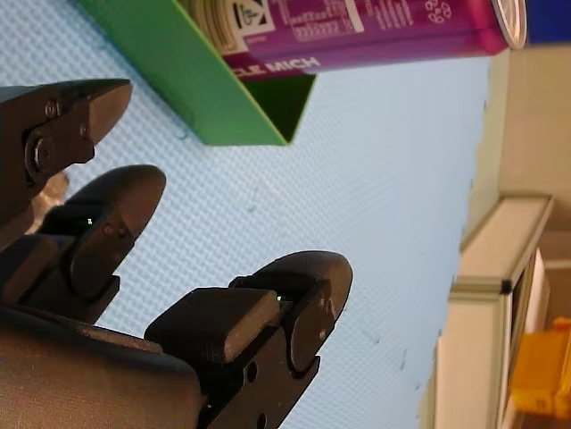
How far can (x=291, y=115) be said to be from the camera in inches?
10.30

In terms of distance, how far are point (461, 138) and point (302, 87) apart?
28.3 centimetres

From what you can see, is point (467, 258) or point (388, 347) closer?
point (388, 347)

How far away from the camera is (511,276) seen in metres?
1.062

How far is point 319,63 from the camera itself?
216 mm

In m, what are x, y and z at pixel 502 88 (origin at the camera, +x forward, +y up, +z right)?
(1.418, 0.235, 0.592)

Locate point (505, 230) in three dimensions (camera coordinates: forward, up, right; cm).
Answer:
(122.2, -8.8, 51.1)

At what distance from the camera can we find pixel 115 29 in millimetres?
227

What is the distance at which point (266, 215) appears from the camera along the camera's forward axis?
1.002 ft

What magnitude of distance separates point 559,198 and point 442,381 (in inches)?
19.64

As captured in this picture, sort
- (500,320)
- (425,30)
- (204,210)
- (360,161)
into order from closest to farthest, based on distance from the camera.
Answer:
(425,30), (204,210), (360,161), (500,320)

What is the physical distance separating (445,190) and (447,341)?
2.420ft

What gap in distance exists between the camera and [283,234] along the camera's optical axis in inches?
12.43

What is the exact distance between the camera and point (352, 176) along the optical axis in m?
0.366

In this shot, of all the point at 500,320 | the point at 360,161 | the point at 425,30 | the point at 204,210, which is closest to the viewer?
the point at 425,30

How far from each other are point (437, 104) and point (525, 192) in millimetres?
990

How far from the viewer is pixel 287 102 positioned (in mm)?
266

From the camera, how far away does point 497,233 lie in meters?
1.216

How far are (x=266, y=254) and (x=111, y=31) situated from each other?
0.132m

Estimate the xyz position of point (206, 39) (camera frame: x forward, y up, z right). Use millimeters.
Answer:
(214, 50, -16)

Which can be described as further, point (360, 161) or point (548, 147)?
point (548, 147)

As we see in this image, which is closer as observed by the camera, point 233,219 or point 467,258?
point 233,219

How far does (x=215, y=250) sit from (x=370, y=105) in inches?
6.18
